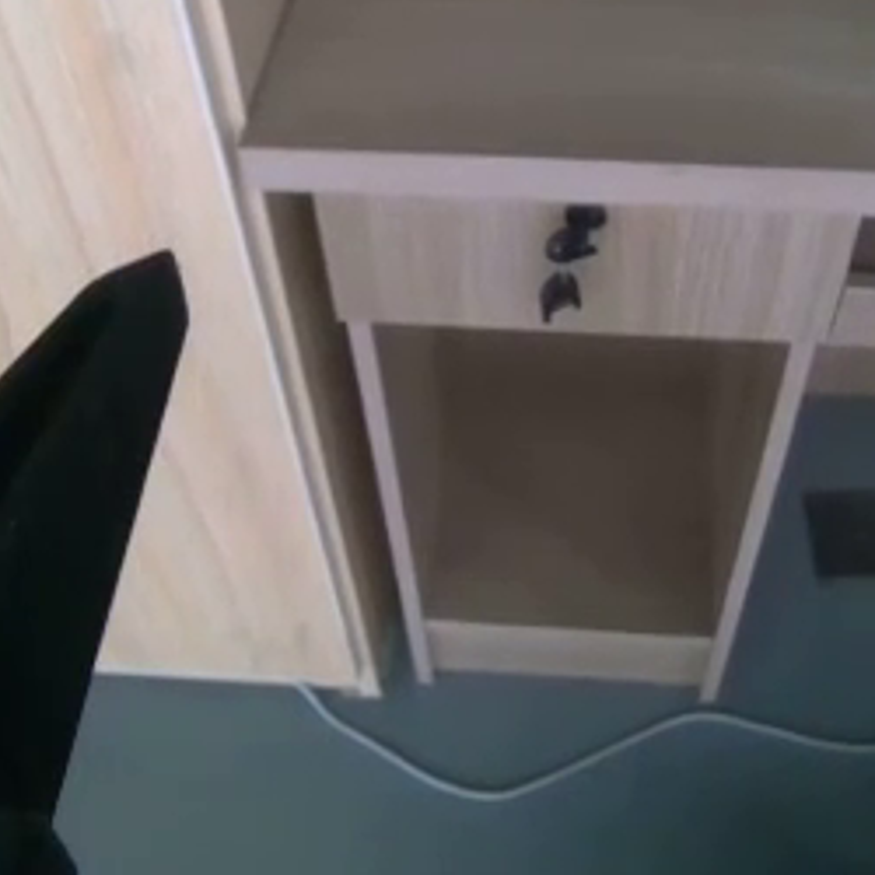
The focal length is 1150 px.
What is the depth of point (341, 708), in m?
1.078
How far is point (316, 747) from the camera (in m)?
1.057
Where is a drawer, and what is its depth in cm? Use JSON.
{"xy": [698, 274], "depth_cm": 63.8}
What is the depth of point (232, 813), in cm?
101.9
